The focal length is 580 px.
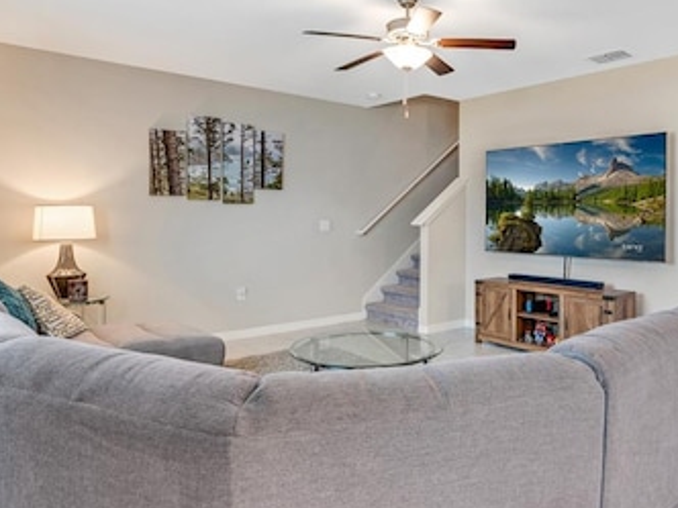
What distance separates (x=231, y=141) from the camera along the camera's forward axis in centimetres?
557

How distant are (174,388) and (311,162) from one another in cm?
515

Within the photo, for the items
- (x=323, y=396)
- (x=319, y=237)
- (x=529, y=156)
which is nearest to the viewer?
(x=323, y=396)

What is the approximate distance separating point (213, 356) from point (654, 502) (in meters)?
2.56

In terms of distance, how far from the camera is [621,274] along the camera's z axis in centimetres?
476

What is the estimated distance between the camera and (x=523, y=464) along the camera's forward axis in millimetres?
1174

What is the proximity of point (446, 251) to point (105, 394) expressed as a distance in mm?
5067

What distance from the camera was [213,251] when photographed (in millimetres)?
5569

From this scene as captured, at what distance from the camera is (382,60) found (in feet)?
14.6

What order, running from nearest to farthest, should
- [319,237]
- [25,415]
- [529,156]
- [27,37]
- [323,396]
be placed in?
[323,396] < [25,415] < [27,37] < [529,156] < [319,237]

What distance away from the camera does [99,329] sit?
12.8ft

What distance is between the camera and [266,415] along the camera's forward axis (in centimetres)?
102

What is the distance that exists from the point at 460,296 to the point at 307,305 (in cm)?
162

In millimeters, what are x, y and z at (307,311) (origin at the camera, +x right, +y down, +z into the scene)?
(-295, 579, 6198)

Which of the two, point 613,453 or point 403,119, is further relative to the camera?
point 403,119

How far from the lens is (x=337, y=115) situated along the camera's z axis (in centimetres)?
625

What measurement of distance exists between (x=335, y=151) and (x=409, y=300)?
1.80 m

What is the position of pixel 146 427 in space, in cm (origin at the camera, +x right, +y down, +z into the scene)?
(-33, 30, 110)

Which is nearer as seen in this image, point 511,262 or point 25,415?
point 25,415

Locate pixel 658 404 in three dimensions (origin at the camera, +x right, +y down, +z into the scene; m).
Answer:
(0.84, 0.40, 1.46)

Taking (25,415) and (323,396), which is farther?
(25,415)

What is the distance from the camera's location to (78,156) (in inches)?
192

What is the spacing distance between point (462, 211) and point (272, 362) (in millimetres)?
2624
